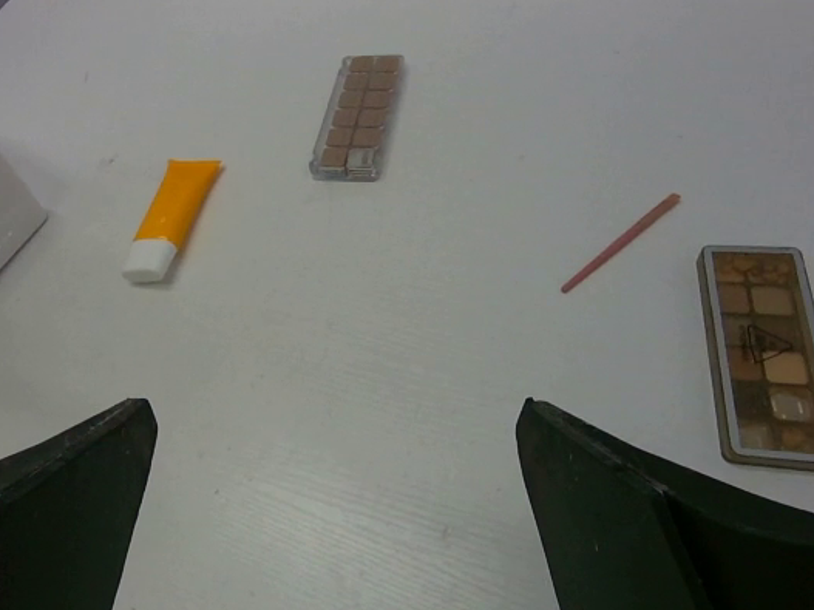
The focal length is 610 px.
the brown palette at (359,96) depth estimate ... 475 millimeters.
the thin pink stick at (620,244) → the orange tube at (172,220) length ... 300 millimeters.
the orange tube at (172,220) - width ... 35 millimeters.
